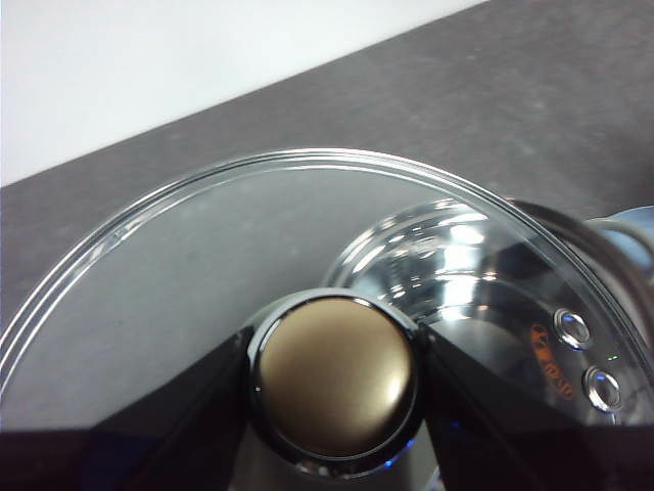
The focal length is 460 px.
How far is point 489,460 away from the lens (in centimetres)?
8.1

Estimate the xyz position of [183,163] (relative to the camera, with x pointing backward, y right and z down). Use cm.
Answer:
(-69.7, -22.7, -12.4)

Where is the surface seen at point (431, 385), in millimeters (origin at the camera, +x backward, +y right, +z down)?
(-108, 23, 32)

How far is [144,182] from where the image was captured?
2.249ft

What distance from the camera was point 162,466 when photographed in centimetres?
7.4

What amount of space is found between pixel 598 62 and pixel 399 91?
28.7 cm

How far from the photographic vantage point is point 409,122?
2.185 feet

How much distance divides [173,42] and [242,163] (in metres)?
0.571

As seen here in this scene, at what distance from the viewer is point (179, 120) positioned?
752 mm

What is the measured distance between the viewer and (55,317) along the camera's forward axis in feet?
0.511

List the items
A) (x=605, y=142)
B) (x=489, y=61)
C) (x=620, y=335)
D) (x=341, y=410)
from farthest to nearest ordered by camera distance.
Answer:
1. (x=489, y=61)
2. (x=605, y=142)
3. (x=620, y=335)
4. (x=341, y=410)

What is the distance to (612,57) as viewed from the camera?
0.675 meters

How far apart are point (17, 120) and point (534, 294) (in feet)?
2.365

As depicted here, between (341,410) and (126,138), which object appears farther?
(126,138)

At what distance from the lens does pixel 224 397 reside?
0.099 metres

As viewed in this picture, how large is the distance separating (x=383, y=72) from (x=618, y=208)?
406 mm

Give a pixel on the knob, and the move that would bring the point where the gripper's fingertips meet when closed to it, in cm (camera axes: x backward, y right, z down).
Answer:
(336,373), offset (2.9, 0.1, 0.2)

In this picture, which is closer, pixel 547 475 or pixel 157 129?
pixel 547 475
